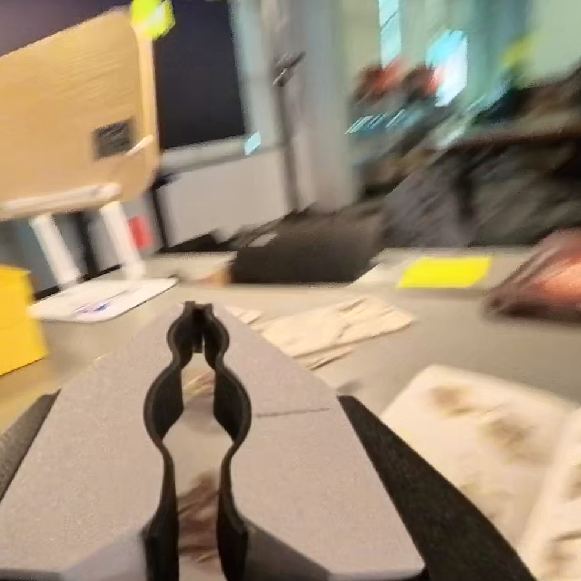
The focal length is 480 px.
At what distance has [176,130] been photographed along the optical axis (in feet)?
6.843

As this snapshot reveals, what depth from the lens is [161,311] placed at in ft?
2.061

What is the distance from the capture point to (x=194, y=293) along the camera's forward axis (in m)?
0.695

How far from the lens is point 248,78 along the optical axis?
4970mm

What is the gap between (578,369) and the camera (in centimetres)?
37.0

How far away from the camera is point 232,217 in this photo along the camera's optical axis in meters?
4.657

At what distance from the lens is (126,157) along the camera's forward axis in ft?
2.041

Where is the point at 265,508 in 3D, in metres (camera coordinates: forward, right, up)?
(0.070, -0.004, -0.033)

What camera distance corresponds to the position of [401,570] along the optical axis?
64mm

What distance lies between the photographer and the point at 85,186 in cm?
64.8

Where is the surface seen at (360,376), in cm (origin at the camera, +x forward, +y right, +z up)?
(39.2, 5.2, -7.0)
